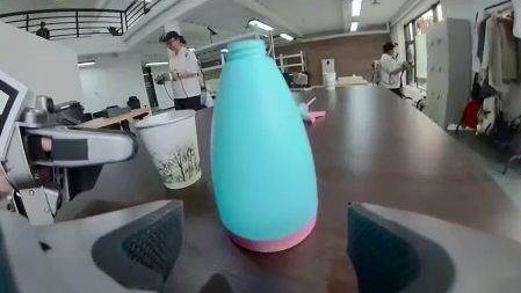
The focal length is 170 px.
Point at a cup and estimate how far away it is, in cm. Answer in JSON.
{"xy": [172, 148], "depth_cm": 19.6}
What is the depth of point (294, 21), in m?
4.28
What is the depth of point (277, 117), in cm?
11.7
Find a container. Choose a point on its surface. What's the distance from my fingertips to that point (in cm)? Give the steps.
Where the fingertips would meet: at (252, 203), depth ≈ 10.7 cm
Container: at (263, 151), depth ≈ 11.4 cm
Ahead = object depth - fingertip depth = 11.4 - 10.7 = 0.7 cm
Right of the fingertips ≈ 0.7 cm
Down from the fingertips ≈ -3.4 cm
Total distance = sqrt(ahead^2 + right^2 + down^2) = sqrt(0.7^2 + 0.7^2 + (-3.4)^2) = 3.5 cm
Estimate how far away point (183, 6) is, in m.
2.70
